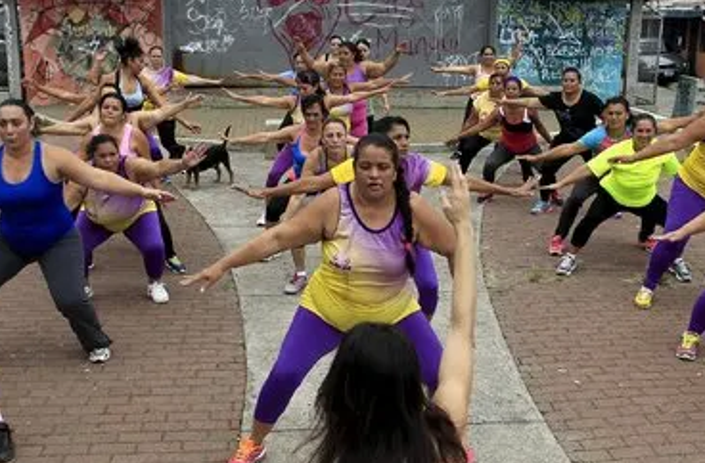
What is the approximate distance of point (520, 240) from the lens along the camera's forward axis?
30.5 ft

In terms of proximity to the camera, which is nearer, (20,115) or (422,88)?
(20,115)

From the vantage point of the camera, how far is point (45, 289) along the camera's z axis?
753cm

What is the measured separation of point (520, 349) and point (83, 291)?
289cm

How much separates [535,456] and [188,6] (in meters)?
15.6

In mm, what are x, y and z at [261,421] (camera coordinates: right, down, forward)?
(-439, 920, 4508)

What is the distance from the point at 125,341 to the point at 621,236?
5.28 meters

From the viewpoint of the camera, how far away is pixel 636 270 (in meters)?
8.27

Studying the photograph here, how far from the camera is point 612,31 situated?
1977 cm

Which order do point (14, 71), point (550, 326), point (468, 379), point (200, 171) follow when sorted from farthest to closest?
point (14, 71) → point (200, 171) → point (550, 326) → point (468, 379)

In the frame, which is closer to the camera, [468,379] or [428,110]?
[468,379]

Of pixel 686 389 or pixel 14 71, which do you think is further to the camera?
pixel 14 71

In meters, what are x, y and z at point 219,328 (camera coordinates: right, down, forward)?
(-0.95, 0.69, 6.72)

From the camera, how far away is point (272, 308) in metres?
7.12

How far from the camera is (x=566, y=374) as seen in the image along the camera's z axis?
5917 mm

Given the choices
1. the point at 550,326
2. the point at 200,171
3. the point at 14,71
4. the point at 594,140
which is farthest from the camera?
the point at 14,71

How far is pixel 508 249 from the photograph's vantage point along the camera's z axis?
8.94 m

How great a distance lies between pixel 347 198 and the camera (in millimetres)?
4292

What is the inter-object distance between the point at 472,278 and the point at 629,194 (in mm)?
5192

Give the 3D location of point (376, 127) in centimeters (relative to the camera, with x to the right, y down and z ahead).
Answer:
(17, -74, 667)

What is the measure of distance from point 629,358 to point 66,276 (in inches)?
144

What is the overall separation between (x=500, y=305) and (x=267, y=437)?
292 centimetres

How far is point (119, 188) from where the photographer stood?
535 centimetres
